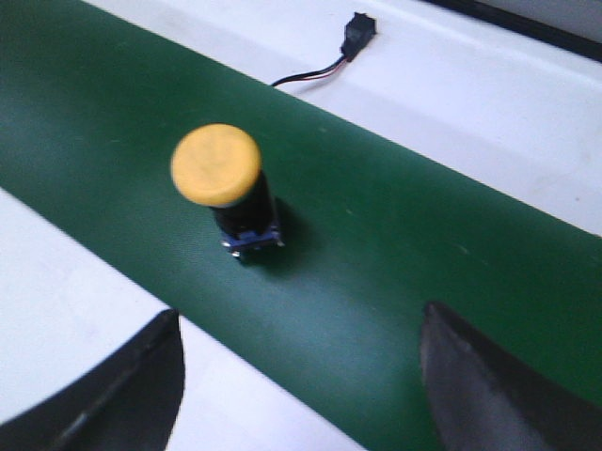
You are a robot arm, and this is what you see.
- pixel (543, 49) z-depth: 37 centimetres
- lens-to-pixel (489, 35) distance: 38 centimetres
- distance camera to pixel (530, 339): 22 centimetres
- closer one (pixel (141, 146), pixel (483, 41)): pixel (141, 146)
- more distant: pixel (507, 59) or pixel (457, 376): pixel (507, 59)
